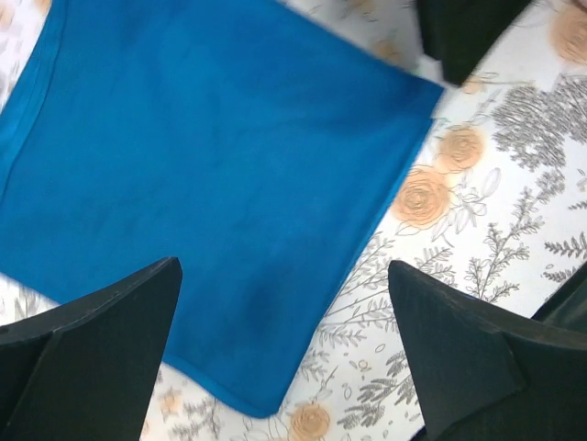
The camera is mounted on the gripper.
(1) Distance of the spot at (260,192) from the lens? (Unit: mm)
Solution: roughly 236 millimeters
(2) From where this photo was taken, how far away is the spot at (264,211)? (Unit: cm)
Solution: roughly 23.7 centimeters
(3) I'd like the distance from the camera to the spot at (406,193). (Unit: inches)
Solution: roughly 9.4 inches
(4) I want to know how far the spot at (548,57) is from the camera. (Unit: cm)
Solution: roughly 23.0 centimeters
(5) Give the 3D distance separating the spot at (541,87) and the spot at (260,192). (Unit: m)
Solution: roughly 0.195 meters
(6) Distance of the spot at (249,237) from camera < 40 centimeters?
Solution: yes
